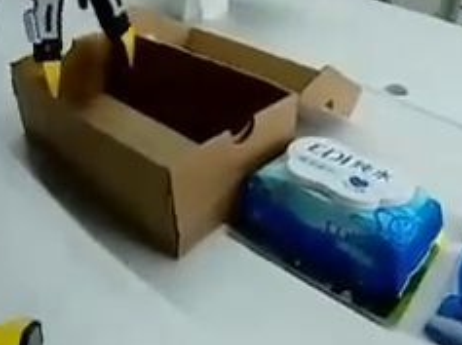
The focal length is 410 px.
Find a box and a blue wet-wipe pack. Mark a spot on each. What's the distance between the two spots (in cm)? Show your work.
Box: at (164, 135), depth ≈ 45.0 cm
Blue wet-wipe pack: at (338, 213), depth ≈ 28.8 cm
Offset in the image plane ≈ 17.6 cm
Depth offset = 45.0 - 28.8 = 16.2 cm
Distance = sqrt(offset in the image plane^2 + depth offset^2) = sqrt(17.6^2 + 16.2^2) = 23.9 cm
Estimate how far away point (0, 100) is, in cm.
50.0
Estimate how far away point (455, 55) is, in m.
0.796
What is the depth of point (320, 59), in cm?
69.4
